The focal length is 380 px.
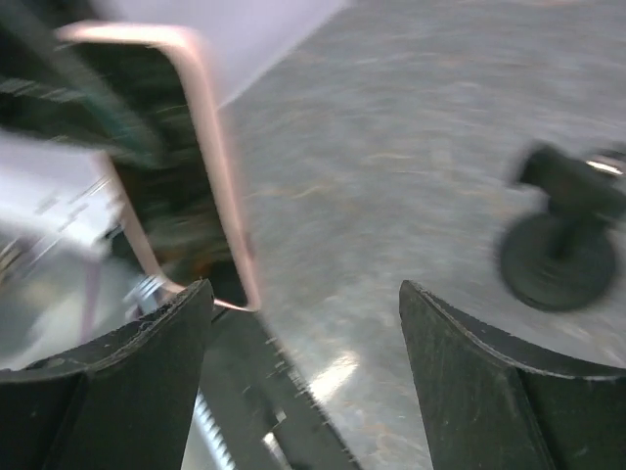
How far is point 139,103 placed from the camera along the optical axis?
0.152 metres

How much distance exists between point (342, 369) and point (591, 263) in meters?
0.276

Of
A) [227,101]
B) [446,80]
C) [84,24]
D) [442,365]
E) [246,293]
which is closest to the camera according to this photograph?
[442,365]

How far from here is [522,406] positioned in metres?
0.064

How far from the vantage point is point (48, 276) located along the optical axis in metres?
0.661

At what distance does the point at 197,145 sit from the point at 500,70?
1.690 ft

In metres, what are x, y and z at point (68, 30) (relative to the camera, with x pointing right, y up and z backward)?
(-0.093, 0.079, -0.146)

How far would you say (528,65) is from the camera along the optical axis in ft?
1.676

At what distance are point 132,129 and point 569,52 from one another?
1.875ft

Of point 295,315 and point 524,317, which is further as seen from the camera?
point 295,315

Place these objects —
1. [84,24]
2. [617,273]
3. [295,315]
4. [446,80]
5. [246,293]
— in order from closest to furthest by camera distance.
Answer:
[84,24] → [246,293] → [617,273] → [295,315] → [446,80]

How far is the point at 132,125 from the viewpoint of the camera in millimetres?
153

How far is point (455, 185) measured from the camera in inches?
18.61

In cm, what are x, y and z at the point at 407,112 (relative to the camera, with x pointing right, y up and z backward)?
(13.8, 17.7, -54.6)

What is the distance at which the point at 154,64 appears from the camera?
0.449 feet

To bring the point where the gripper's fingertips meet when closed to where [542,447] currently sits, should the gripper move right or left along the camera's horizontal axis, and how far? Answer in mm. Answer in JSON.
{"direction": "right", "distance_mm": 40}

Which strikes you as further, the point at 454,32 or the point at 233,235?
the point at 454,32

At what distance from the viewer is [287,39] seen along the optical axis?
71.3 centimetres

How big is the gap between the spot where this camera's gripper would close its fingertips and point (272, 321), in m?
0.344

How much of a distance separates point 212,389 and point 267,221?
9.08 inches

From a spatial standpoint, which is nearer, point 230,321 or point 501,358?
point 501,358

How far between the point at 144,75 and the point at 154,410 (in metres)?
0.116

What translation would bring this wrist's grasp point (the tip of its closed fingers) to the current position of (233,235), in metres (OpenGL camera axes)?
(-0.035, 0.021, -0.034)

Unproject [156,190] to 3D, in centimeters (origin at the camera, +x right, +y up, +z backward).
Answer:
(-7.4, 2.2, -18.3)

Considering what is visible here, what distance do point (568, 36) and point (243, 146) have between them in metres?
0.489

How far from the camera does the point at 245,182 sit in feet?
1.953

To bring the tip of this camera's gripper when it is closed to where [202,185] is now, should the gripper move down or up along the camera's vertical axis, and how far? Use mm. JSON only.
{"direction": "up", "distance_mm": 43}
